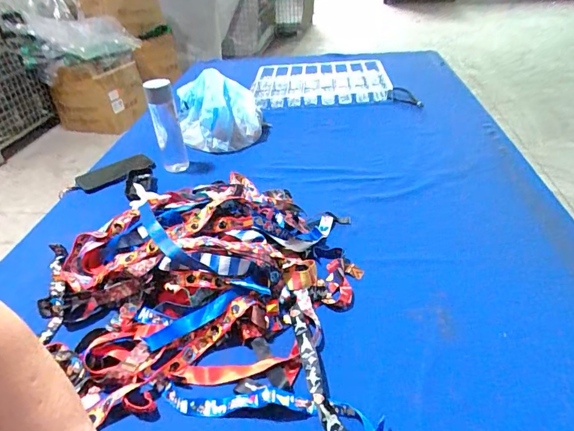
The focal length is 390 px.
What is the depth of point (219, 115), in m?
0.996
